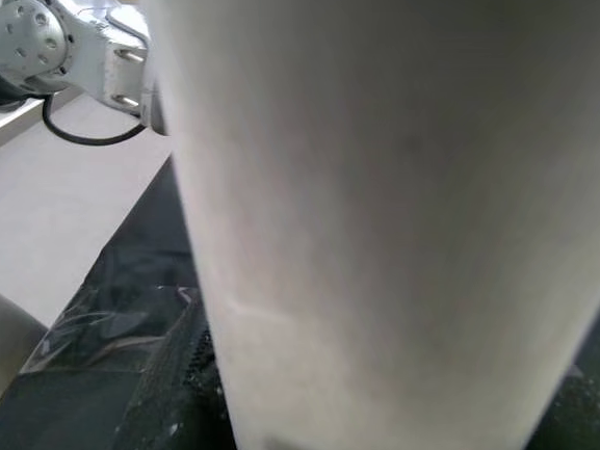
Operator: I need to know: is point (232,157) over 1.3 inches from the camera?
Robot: Yes.
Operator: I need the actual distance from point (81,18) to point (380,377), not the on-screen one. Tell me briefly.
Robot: Roughly 10.1 inches.
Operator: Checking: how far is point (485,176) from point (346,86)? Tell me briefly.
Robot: Looks like 0.6 inches.
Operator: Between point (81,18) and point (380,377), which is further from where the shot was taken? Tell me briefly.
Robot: My answer is point (81,18).
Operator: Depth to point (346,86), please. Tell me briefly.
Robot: Close to 1.6 inches.
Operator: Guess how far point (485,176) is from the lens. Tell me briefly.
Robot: Its depth is about 1.6 inches.
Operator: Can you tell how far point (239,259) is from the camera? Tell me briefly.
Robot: Point (239,259) sits about 2.1 inches away.
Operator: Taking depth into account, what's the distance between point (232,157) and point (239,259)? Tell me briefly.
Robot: I get 0.5 inches.
